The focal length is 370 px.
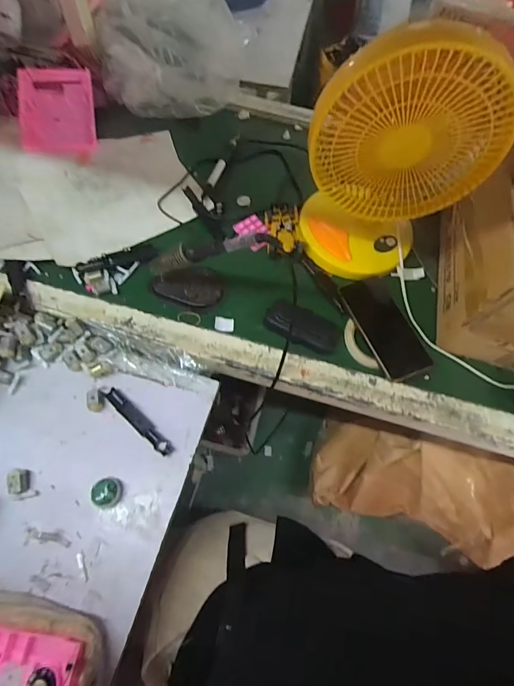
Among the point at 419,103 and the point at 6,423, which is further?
the point at 6,423

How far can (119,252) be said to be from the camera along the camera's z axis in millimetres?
582

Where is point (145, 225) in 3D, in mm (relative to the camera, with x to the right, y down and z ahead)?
(-188, -197, 614)

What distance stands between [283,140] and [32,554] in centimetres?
78.2

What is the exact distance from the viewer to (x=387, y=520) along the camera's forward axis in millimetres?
1119

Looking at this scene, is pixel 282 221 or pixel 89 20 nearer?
pixel 282 221

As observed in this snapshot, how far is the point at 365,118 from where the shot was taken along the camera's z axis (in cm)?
39.5

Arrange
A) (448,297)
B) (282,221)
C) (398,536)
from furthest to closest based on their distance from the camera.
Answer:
1. (398,536)
2. (282,221)
3. (448,297)

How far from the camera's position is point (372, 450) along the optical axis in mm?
946

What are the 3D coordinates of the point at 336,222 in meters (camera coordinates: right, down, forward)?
(0.133, -0.203, 0.621)

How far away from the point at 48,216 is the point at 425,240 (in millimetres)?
653

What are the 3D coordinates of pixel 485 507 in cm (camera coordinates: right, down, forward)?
(46.6, 33.4, 76.5)

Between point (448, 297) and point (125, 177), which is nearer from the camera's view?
point (448, 297)

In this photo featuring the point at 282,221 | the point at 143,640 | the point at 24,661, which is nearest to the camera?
the point at 24,661

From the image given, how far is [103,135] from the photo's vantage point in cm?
68.8

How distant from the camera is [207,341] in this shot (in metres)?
0.534

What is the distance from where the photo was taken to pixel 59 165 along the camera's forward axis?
0.655m

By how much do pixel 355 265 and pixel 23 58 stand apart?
0.837 metres

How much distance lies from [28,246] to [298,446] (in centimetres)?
90.7

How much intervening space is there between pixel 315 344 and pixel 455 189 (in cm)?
26.5

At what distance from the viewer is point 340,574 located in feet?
1.606

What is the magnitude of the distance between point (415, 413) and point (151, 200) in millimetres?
547

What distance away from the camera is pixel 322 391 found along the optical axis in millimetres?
515
